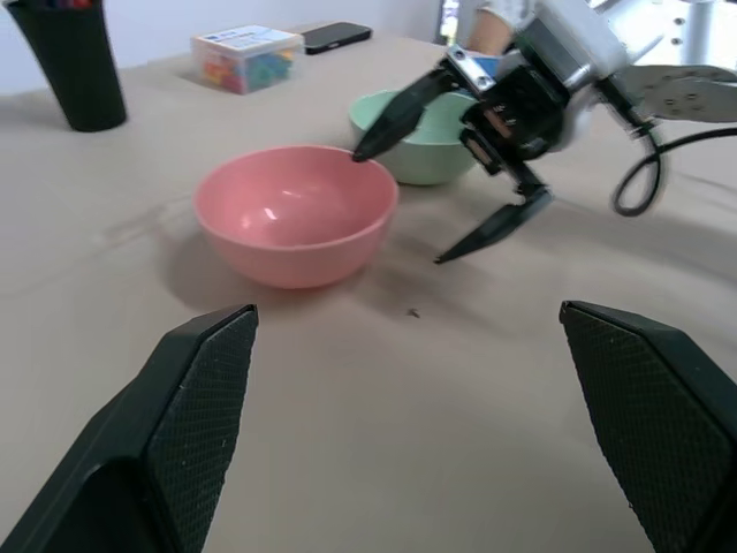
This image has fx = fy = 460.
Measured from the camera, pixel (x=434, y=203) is 0.380 metres away.
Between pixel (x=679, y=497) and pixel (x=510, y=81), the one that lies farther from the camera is pixel (x=510, y=81).
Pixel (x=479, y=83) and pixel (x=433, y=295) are 0.131 metres apart.
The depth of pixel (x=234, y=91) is 0.604 metres.
